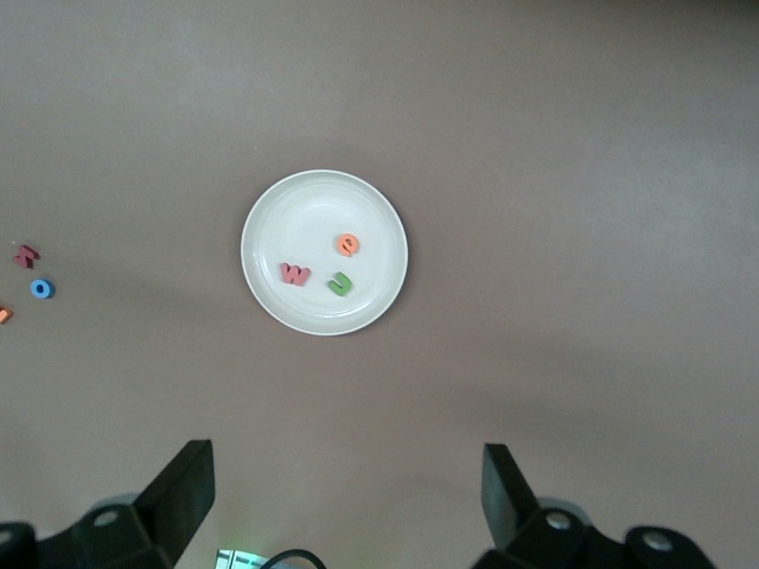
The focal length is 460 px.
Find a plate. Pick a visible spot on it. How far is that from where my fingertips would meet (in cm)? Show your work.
Where the fingertips would meet: at (352, 453), depth ≈ 16.4 cm
Plate: at (299, 222), depth ≈ 55.7 cm
Ahead = object depth - fingertip depth = 55.7 - 16.4 = 39.3 cm
Right of the fingertips ≈ -9.0 cm
Down from the fingertips ≈ -13.8 cm
Total distance = √(ahead² + right² + down²) = √(39.3² + (-9.0)² + (-13.8)²) = 42.6 cm
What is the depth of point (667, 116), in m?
0.52
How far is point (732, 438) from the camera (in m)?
0.59
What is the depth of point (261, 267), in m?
0.57
